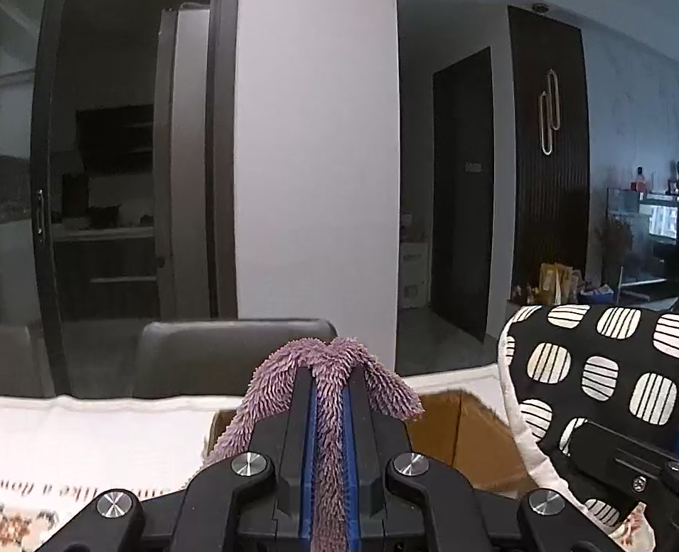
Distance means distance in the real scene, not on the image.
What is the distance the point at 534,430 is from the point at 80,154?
3053 millimetres

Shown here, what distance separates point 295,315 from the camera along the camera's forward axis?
1546mm

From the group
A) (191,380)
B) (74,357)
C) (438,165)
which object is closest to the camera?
(191,380)

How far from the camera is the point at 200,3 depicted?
1.468m

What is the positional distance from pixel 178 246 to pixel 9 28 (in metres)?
1.191

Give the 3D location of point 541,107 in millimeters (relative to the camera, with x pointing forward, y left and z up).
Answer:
(2401, -1277, 1050)

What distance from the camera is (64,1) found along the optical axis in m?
1.191

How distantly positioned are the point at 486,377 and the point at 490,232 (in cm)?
229.8

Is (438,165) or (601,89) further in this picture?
(438,165)

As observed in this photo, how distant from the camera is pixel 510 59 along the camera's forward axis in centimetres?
237.2

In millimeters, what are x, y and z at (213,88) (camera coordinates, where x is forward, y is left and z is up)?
(1339, 423, 632)

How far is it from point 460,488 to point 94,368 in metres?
2.845

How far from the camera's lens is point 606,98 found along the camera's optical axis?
256.5cm

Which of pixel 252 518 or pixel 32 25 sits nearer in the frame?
pixel 252 518

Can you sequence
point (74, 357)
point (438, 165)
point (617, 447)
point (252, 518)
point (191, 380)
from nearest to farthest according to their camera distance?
1. point (252, 518)
2. point (617, 447)
3. point (191, 380)
4. point (74, 357)
5. point (438, 165)

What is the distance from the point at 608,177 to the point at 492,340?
57.54 inches

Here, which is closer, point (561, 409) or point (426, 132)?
point (561, 409)

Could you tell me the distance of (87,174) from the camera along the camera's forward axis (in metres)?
2.518

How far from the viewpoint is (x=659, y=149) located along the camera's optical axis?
109.14 inches

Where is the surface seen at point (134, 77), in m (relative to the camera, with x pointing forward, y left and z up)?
(2.130, 1.176, 1.136)

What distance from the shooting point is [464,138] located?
3105 millimetres

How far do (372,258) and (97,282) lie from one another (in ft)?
6.960

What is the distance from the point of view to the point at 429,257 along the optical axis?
3727 mm
